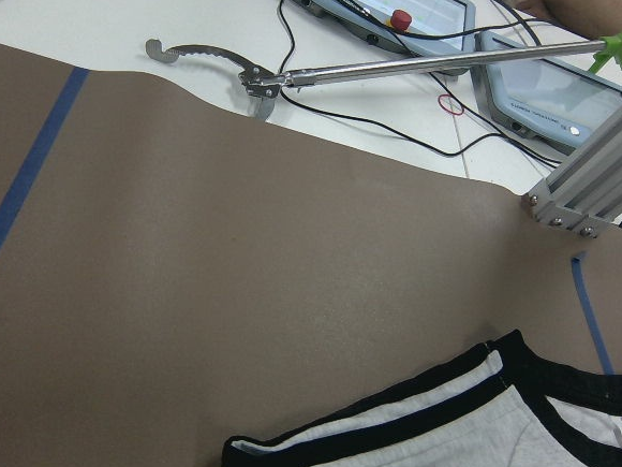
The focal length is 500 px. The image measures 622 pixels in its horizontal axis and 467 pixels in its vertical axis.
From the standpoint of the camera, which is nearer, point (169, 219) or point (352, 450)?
point (352, 450)

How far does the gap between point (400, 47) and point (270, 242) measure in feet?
1.613

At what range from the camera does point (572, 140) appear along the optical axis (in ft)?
2.293

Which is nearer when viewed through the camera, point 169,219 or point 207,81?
point 169,219

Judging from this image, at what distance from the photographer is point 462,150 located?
0.645 metres

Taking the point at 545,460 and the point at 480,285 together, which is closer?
the point at 545,460

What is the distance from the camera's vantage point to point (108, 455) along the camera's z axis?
8.55 inches

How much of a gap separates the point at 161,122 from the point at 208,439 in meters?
0.213

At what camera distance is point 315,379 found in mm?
271

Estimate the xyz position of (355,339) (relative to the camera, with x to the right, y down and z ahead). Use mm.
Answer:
(26, 63, 295)

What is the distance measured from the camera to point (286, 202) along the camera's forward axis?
342 mm

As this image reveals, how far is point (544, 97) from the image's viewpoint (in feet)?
2.457

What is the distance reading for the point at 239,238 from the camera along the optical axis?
1.018 feet

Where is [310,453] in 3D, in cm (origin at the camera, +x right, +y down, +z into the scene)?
(0.0, 10.7, 24.2)

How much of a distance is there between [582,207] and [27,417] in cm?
40.6

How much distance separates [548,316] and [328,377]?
0.187 m

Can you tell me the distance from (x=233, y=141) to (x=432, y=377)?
209mm

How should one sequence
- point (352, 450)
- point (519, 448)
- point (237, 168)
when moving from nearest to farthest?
point (352, 450), point (519, 448), point (237, 168)

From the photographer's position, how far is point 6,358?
0.226m

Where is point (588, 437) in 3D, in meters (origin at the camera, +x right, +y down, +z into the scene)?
(0.174, 0.128, 0.308)

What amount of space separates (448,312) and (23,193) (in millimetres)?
268

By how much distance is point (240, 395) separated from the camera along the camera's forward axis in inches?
9.95

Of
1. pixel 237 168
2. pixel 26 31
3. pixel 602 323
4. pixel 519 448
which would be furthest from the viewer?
pixel 26 31
